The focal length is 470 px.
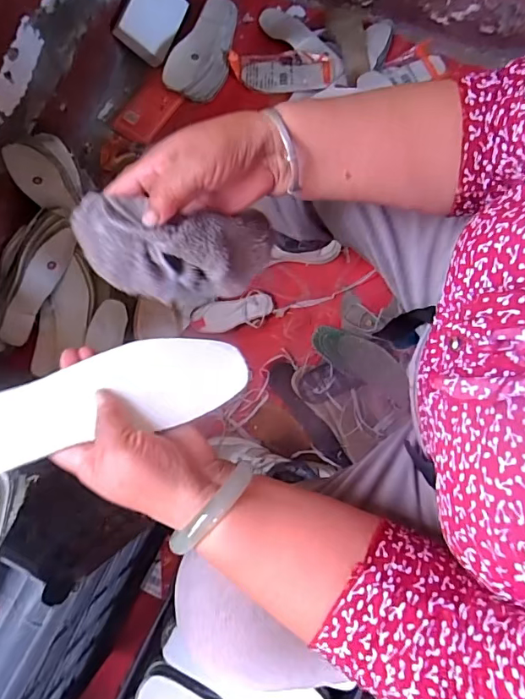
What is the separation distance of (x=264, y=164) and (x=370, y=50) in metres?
0.78

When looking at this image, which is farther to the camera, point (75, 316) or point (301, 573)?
point (75, 316)

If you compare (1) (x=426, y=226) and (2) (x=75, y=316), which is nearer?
(1) (x=426, y=226)

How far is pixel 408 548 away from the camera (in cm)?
33.6

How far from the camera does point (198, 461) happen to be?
0.33 meters

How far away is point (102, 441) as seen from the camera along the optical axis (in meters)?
0.32

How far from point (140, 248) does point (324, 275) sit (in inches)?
22.84

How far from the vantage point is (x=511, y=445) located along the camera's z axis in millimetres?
270

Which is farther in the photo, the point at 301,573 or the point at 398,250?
the point at 398,250

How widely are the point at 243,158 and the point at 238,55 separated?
31.45 inches

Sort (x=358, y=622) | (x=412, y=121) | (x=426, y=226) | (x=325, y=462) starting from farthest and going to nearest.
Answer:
(x=325, y=462)
(x=426, y=226)
(x=412, y=121)
(x=358, y=622)

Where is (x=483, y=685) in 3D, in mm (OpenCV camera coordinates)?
(121, 182, 269)

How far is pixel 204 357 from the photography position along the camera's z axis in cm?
37.4

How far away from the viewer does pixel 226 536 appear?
0.31 m

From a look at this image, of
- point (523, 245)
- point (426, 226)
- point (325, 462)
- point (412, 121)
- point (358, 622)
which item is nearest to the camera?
point (523, 245)

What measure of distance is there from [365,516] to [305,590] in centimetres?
7.3

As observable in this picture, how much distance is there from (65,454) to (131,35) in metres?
0.91

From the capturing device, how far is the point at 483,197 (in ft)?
1.21

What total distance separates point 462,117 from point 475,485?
0.847 feet

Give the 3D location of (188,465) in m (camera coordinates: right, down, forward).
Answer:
(-0.049, 0.077, 0.323)

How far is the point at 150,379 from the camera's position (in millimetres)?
363

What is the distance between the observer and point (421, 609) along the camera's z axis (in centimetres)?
30.8

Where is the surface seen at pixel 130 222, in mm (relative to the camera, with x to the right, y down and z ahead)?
(-91, -88, 323)
